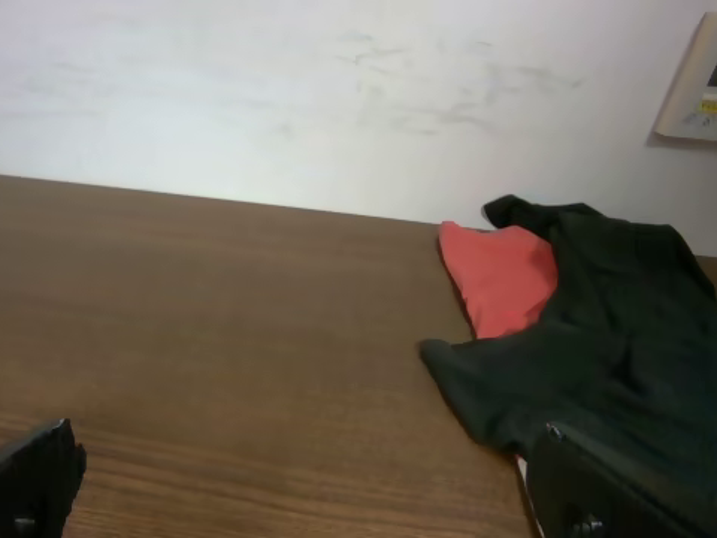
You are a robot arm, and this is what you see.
Q: Checking alignment with the dark garment seen at (638, 365): does the arm go left or right?
A: right
Q: How far must you still advance to be level with the dark garment seen at (638, 365)? (Unit: centimeters) Number only.
A: 19.1
